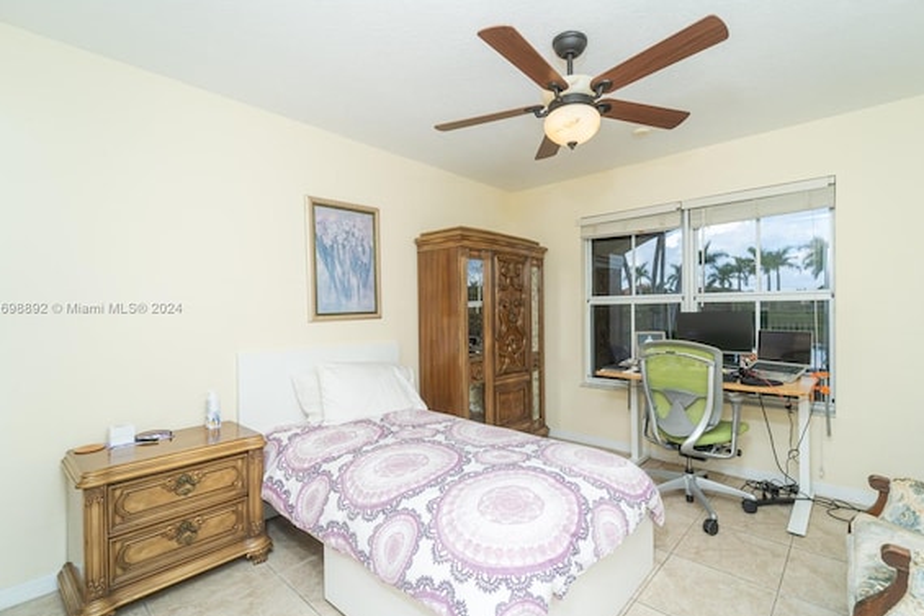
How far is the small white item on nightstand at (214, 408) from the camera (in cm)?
232.0
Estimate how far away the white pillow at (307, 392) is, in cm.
273.6
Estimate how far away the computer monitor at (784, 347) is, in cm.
299.2
